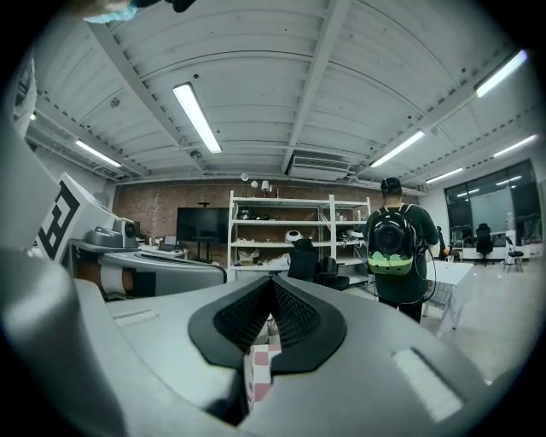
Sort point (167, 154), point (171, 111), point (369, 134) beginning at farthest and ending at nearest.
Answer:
point (167, 154) → point (369, 134) → point (171, 111)

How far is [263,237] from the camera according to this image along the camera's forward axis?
2.747 m

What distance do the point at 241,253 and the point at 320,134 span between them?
8.040 ft

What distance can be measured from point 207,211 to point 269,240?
52.59 inches

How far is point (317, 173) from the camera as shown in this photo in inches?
105.84

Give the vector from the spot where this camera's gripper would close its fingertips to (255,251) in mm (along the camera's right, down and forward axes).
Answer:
(-323, 616, 2162)

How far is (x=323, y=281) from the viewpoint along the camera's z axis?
158.0cm

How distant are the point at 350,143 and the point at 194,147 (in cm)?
276.9

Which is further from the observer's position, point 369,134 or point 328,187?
point 328,187

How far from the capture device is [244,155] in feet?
8.408

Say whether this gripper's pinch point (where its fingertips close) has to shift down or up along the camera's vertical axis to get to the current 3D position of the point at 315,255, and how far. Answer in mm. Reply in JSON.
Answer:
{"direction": "down", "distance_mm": 553}

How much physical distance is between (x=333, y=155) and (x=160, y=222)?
4.337 meters

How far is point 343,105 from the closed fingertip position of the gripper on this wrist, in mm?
2084

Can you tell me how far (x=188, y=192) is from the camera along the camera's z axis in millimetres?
2846

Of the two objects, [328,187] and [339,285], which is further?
[328,187]

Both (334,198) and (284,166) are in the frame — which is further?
(334,198)

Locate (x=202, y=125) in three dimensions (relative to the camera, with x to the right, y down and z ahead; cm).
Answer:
(-87.0, -108.4, 127.6)

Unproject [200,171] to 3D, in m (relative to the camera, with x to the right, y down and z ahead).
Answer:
(-1.845, -1.064, 2.887)

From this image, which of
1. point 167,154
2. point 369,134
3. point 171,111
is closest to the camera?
point 171,111

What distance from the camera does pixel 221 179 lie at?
9.700 feet

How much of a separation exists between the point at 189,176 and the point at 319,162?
3.005 meters

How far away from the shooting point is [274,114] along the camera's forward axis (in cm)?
153.7

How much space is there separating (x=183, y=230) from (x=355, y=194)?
418.2 centimetres

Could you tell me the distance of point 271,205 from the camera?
272.0 cm

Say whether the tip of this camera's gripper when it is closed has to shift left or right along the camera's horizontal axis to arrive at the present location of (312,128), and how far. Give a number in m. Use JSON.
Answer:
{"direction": "right", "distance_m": 0.618}

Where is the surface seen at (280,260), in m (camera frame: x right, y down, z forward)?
(0.116, 0.830, 2.228)

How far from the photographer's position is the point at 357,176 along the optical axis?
122.74 inches
